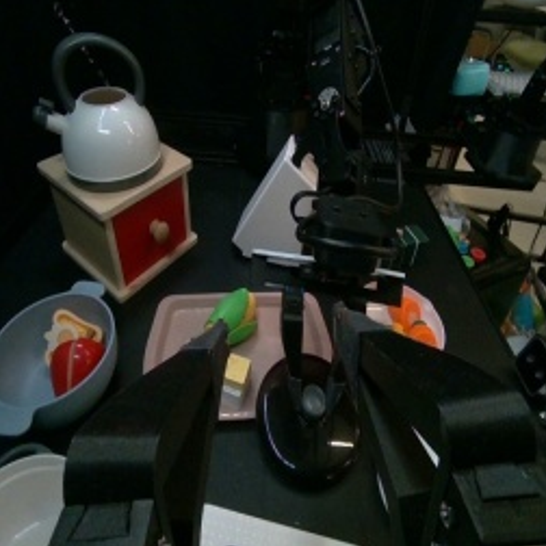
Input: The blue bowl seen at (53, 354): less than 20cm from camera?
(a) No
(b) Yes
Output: a
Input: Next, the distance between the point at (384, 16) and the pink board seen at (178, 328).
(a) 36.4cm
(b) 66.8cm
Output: b
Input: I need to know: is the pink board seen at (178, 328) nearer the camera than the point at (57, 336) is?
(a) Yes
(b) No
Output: b
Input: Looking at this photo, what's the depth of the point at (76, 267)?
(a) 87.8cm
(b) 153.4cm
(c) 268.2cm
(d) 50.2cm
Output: d
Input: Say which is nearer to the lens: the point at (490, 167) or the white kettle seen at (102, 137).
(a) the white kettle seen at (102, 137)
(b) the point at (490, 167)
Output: a
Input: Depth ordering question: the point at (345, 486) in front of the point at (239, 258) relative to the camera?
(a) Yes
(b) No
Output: a
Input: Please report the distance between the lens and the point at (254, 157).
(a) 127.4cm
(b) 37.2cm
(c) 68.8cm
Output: c
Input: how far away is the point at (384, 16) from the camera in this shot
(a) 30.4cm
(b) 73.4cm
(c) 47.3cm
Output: b
